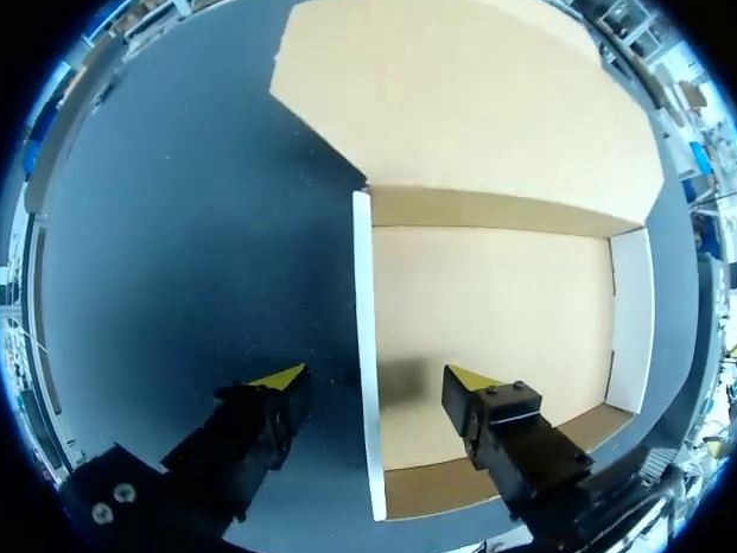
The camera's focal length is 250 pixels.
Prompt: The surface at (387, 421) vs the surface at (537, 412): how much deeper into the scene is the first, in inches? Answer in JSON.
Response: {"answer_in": 2.2}

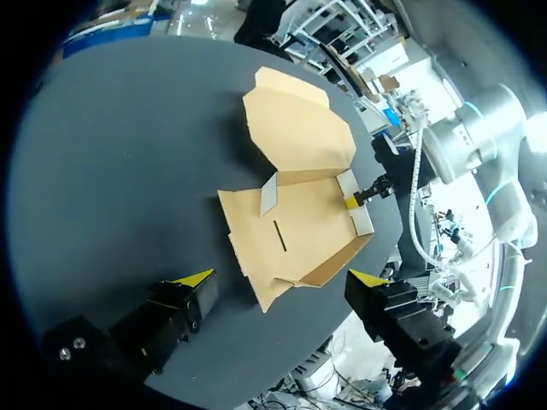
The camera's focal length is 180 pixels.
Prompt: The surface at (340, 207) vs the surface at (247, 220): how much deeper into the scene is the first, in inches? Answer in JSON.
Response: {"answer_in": 5.0}

